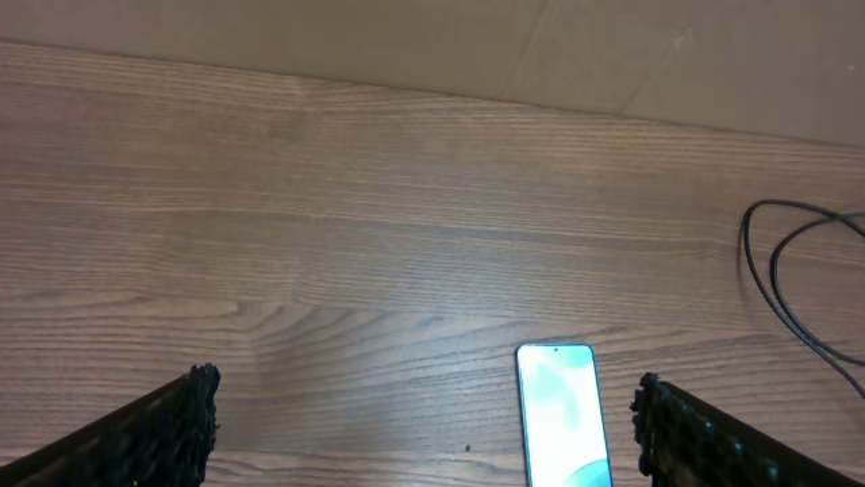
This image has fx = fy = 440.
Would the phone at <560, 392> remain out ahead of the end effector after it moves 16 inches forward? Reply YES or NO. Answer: NO.
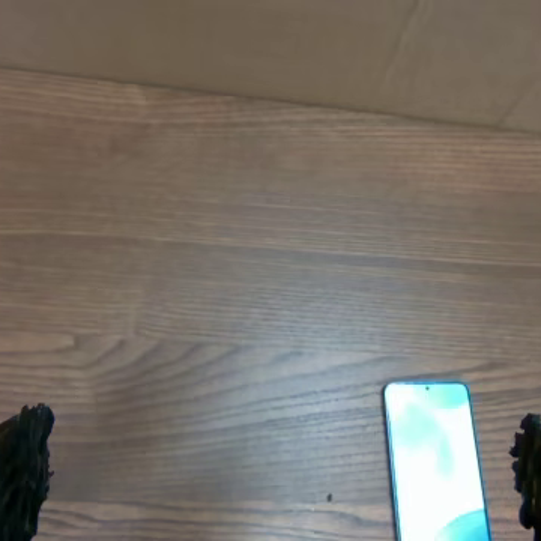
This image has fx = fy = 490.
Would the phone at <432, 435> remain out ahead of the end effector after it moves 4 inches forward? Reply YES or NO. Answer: YES.
